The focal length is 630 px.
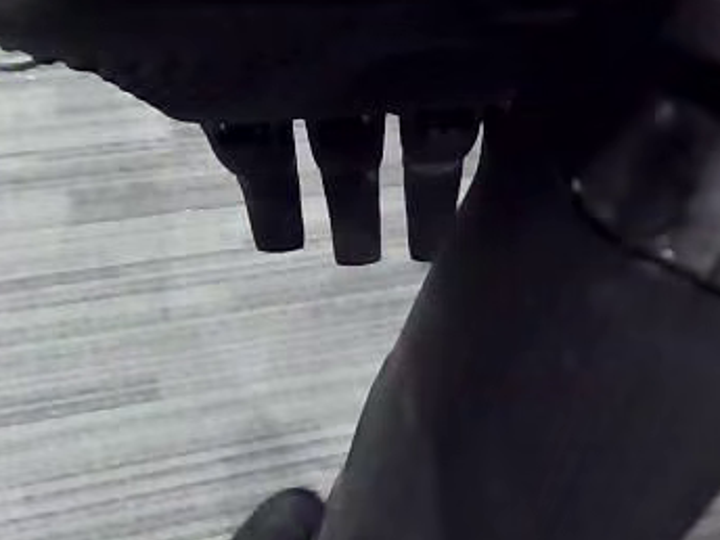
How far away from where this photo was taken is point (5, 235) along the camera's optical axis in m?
0.641

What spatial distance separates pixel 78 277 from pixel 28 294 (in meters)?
0.046

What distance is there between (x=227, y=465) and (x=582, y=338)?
0.577m

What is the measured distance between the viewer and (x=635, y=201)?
0.056m

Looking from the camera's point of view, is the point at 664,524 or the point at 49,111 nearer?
the point at 664,524

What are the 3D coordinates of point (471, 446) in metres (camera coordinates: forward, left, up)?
(0.078, -0.014, -0.022)

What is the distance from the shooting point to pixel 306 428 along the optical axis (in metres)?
0.609

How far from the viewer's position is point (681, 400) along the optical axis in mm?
62

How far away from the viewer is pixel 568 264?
0.062 metres

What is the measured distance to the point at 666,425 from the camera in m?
0.064

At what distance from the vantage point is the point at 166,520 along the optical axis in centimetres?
58.0

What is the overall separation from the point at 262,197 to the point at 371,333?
503 millimetres

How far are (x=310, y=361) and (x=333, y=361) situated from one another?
2.3 cm

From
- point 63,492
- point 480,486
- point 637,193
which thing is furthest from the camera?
point 63,492

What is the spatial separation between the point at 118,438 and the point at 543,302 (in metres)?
0.600

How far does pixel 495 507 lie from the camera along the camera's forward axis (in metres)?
0.079

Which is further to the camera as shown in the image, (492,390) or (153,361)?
(153,361)

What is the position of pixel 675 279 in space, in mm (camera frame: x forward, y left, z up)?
(57, -30, -1)

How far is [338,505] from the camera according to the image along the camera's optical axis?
0.348 ft

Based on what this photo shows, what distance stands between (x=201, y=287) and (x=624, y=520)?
59.7 cm

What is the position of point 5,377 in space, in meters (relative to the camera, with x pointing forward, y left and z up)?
(0.605, 0.319, -0.098)

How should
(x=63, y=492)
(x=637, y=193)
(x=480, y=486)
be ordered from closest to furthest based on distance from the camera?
(x=637, y=193) < (x=480, y=486) < (x=63, y=492)

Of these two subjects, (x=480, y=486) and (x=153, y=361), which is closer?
(x=480, y=486)
